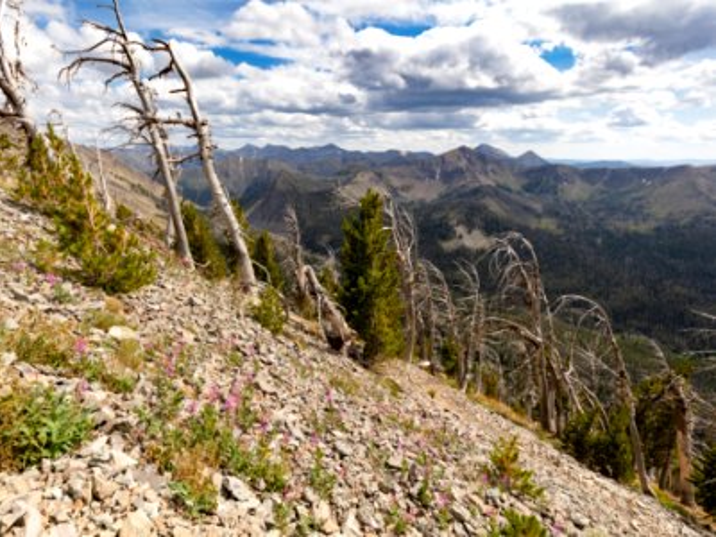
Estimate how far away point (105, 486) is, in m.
5.484
